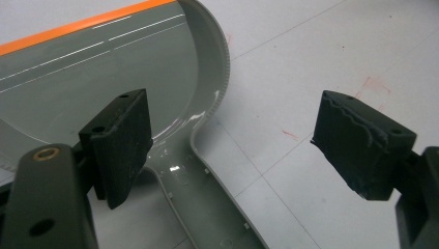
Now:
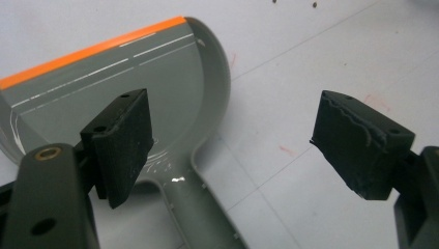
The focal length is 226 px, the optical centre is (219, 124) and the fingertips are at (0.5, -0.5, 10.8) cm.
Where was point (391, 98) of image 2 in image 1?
[391, 80]
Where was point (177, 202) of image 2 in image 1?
[176, 191]
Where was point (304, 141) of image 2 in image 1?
[308, 125]
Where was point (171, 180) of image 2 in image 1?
[169, 168]
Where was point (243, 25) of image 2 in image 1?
[238, 6]
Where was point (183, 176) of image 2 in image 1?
[181, 163]
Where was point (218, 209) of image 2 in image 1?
[225, 197]
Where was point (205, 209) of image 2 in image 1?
[209, 197]
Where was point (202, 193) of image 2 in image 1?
[203, 181]
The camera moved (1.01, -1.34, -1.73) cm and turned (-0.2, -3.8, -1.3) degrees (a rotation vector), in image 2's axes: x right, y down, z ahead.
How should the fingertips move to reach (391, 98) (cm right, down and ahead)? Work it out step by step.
Same point in image 1: (391, 80)
Lens distortion: small
Without the rotation = (391, 80) rotated by (0.2, 3.8, 1.3) degrees = (417, 81)
Disparity in x = 417 − 391 = 26 px
Pixels from centre = 417 − 219 = 198 px
Depth = (focal length × move right − pixels from centre × move ahead) ÷ disparity = (226 × 1.01 − 198 × (-1.73)) ÷ 26 = (228.26 − (-342.54)) ÷ 26 = 570.8 ÷ 26 = 22.0 cm
Right of the camera ≈ 17.0 cm
Down from the camera ≈ -2.6 cm
Offset = (right, down, depth) − fingertips = (17.0, -2.6, 22.0) − (0.5, -0.5, 10.8) = (16.5, -2.1, 11.2) cm
Would closing now pinch that exact spot? no
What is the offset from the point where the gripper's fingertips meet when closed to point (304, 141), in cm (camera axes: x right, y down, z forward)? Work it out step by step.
Same point in image 1: (308, 125)
Lens distortion: small
Without the rotation = (308, 125) rotated by (0.2, 3.8, 1.3) degrees = (326, 126)
Disparity in x = 326 − 304 = 22 px
Pixels from centre = 326 − 219 = 107 px
Depth = (focal length × move right − pixels from centre × move ahead) ÷ disparity = (226 × 1.01 − 107 × (-1.73)) ÷ 22 = (228.26 − (-185.11)) ÷ 22 = 413.37 ÷ 22 = 18.8 cm
Right of the camera = (x − centre x) × depth ÷ focal length = (304 − 219) × 18.8 ÷ 226 = 7.1 cm
Down from the camera = (y − centre y) × depth ÷ focal length = (141 − 124) × 18.8 ÷ 226 = 1.4 cm
Offset = (right, down, depth) − fingertips = (7.1, 1.4, 18.8) − (0.5, -0.5, 10.8) = (6.6, 1.9, 8.0) cm
Would closing now pinch that exact spot? no
